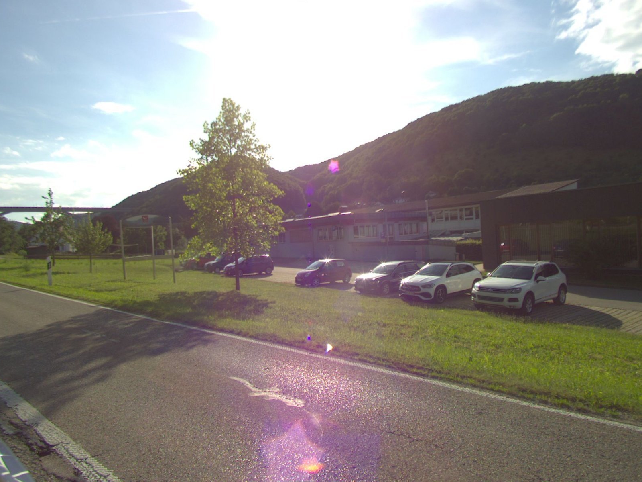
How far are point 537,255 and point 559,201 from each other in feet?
12.0

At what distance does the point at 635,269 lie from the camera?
22242 mm

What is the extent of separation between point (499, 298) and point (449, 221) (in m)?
41.6

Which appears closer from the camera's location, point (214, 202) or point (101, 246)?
point (214, 202)

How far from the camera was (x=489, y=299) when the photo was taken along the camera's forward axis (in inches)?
569

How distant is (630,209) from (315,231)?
3152 cm

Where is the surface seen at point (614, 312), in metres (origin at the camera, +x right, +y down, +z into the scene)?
(10.22, 2.42, 14.41)

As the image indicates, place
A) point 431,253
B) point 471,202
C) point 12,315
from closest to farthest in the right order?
point 12,315 < point 431,253 < point 471,202

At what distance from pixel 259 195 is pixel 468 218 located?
41583 millimetres

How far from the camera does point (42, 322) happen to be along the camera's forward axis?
7.55 meters

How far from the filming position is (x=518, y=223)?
27.4m

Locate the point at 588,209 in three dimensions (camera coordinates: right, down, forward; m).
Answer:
(15.38, -1.76, 23.70)

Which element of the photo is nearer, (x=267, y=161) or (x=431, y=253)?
(x=267, y=161)

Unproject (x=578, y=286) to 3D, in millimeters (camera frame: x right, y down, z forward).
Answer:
(13100, 2275, 20964)

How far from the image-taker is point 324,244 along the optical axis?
47.3 meters

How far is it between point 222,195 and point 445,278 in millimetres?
10386

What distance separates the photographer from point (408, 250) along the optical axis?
3875 centimetres

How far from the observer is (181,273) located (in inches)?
1428

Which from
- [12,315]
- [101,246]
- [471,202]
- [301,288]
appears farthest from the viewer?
[471,202]

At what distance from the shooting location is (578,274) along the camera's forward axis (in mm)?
24367

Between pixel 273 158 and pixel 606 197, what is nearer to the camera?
pixel 273 158

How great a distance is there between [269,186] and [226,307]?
6.71 meters

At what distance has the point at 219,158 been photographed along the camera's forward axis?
1770cm
